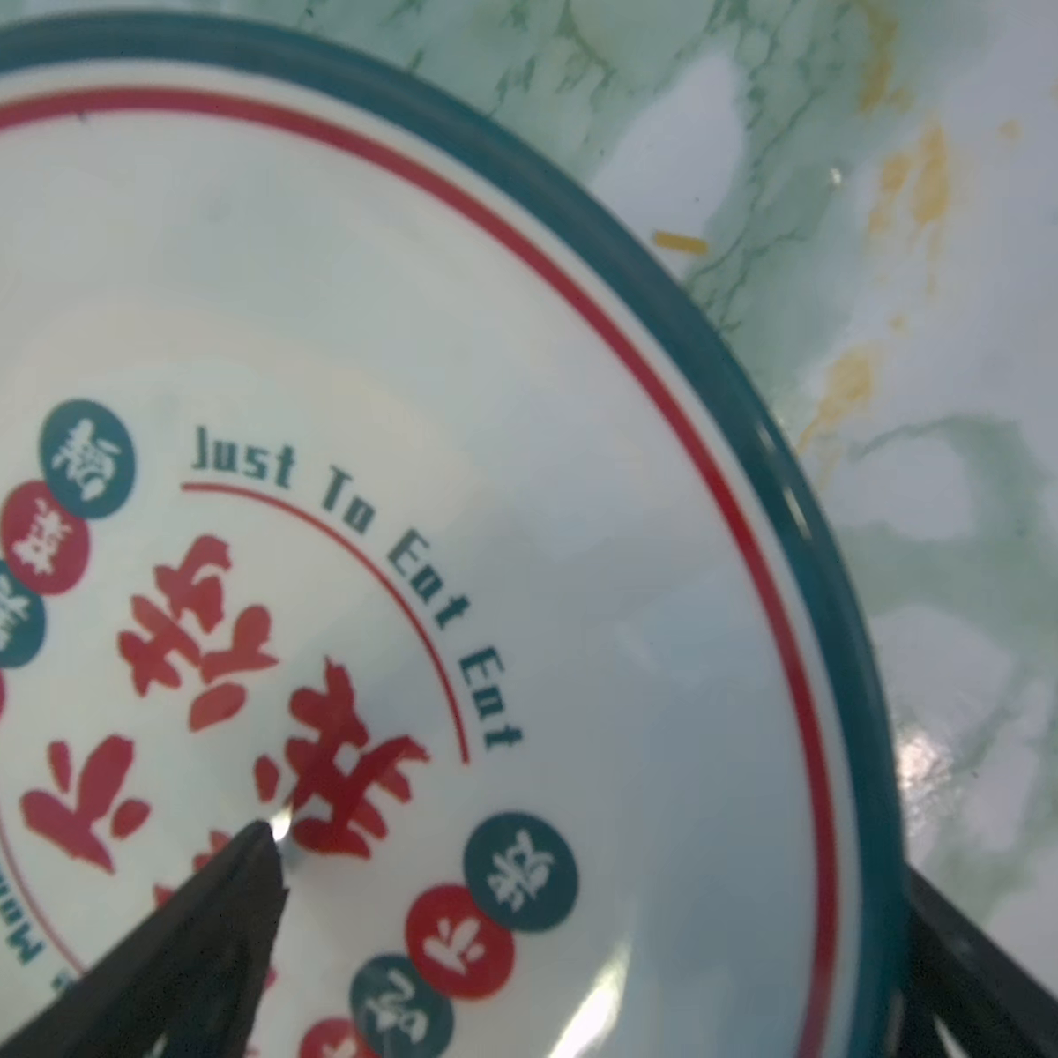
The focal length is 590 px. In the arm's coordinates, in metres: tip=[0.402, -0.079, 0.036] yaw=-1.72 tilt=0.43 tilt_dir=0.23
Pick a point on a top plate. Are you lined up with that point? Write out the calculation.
Top plate: at (222, 472)
Spot straight below the gripper: (543, 849)
Gap right in the picture ≈ -0.051 m
Gap up in the picture ≈ 0.057 m
Picture right, in the arm's axes = (cos(yaw), sin(yaw)) = (cos(-1.72), sin(-1.72)) = (-0.149, -0.989)
Picture up, in the arm's axes = (-sin(yaw), cos(yaw)) = (0.989, -0.149)
Move = gap right × picture right + gap up × picture up = -0.051 × (-0.149, -0.989) + 0.057 × (0.989, -0.149) = (0.064, 0.042) m
New position = tip + move = (0.402, -0.079) + (0.064, 0.042) = (0.466, -0.037) m
Length of the move = √(0.064² + 0.042²) = 0.077 m
Lined up (within 0.02 m)? 0.077 ≥ 0.02, so no
